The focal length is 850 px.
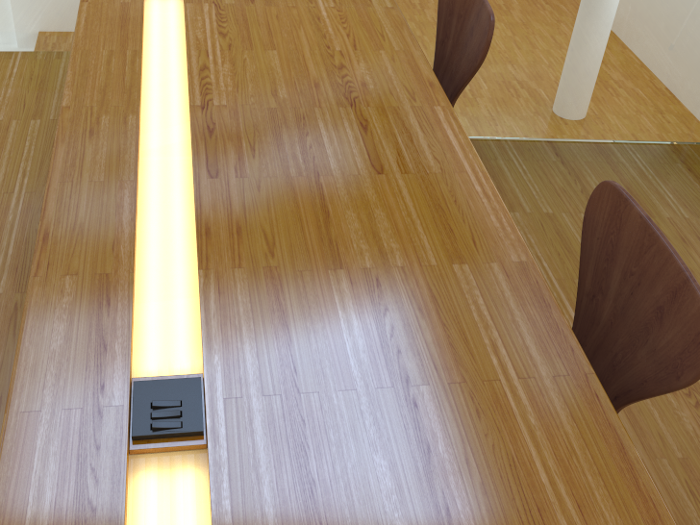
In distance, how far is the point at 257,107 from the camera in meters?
1.64

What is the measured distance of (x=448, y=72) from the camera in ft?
6.90

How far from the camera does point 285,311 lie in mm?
1198

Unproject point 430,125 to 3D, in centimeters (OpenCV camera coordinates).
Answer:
(15, -26, 164)

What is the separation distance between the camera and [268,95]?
66.2 inches

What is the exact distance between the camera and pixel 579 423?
108 cm

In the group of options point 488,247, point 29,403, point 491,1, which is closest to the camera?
point 29,403

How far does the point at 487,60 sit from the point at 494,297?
155 cm

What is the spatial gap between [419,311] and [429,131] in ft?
1.70

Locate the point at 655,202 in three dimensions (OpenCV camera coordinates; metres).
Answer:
(0.93, -0.18, 2.62)

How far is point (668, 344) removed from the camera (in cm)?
122

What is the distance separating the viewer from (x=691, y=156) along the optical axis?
9.38 feet

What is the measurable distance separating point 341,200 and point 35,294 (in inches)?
20.1

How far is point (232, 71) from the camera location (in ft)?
5.74

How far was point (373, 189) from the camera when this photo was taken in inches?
57.3

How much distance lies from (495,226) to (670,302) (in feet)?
1.00

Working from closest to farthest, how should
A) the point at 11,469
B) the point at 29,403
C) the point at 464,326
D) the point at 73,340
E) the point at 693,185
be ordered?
the point at 11,469 → the point at 29,403 → the point at 73,340 → the point at 464,326 → the point at 693,185

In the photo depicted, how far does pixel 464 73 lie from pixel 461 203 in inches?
25.5

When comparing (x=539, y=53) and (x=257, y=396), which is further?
(x=539, y=53)

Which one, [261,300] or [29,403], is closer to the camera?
[29,403]

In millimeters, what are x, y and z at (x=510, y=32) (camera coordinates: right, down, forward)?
(485, -698, 2587)

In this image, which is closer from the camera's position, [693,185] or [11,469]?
[11,469]

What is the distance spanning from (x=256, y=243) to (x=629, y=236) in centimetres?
58
